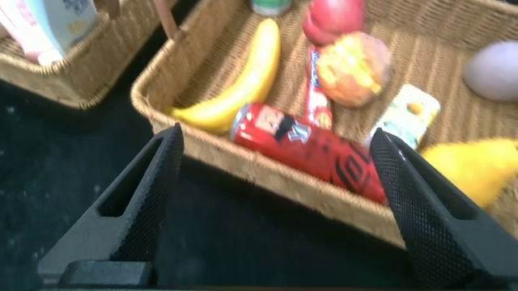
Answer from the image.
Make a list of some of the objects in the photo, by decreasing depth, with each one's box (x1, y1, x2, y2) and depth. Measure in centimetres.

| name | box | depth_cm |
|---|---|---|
| wicker basket | [131, 0, 518, 247] | 35.4 |
| red apple | [303, 0, 364, 45] | 30.5 |
| grey oval object | [464, 40, 518, 102] | 29.3 |
| wicker basket | [0, 0, 159, 109] | 28.2 |
| red snack wrapper | [304, 45, 333, 129] | 27.8 |
| yellow banana | [170, 19, 281, 133] | 27.0 |
| orange yellow round fruit | [316, 32, 391, 108] | 26.2 |
| white yellow packet | [362, 84, 440, 150] | 25.5 |
| red soda can | [230, 103, 386, 204] | 23.1 |
| yellow pear | [422, 139, 518, 208] | 21.1 |

